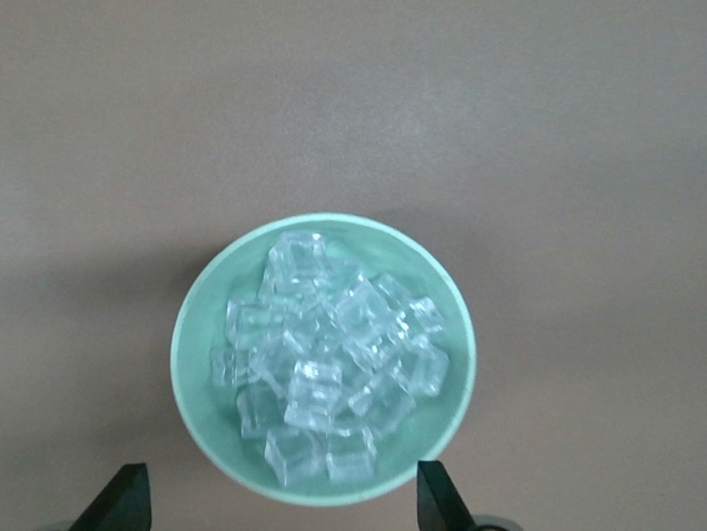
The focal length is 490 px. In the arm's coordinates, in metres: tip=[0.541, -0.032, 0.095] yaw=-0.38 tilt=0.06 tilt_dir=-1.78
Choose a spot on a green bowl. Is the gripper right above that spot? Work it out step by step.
Green bowl: at (380, 246)
Going straight down, the gripper lands at: (289, 399)
Error right in the picture ~ 0.040 m
Error up in the picture ~ 0.072 m
Picture right, in the arm's axes = (cos(yaw), sin(yaw)) = (cos(-0.38), sin(-0.38)) = (0.929, -0.371)
Picture up, in the arm's axes = (-sin(yaw), cos(yaw)) = (0.371, 0.929)
Move = error right * picture right + error up * picture up = 0.040 * (0.929, -0.371) + 0.072 * (0.371, 0.929) = (0.064, 0.052) m
New position = tip + move = (0.541, -0.032) + (0.064, 0.052) = (0.605, 0.020) m
Length of the move = sqrt(0.064**2 + 0.052**2) = 0.082 m
Lined up (within 0.02 m)? 0.082 >= 0.02, so no
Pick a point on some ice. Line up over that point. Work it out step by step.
Ice: at (294, 451)
Going straight down, the gripper lands at: (289, 399)
Error right in the picture ~ 0.001 m
Error up in the picture ~ -0.027 m
Picture right, in the arm's axes = (cos(yaw), sin(yaw)) = (cos(-0.38), sin(-0.38)) = (0.929, -0.371)
Picture up, in the arm's axes = (-sin(yaw), cos(yaw)) = (0.371, 0.929)
Move = error right * picture right + error up * picture up = 0.001 * (0.929, -0.371) + (-0.027) * (0.371, 0.929) = (-0.009, -0.025) m
New position = tip + move = (0.541, -0.032) + (-0.009, -0.025) = (0.532, -0.057) m
Length of the move = sqrt((-0.009)**2 + (-0.025)**2) = 0.027 m
Lined up to begin with (within 0.02 m)? 0.027 >= 0.02, so no
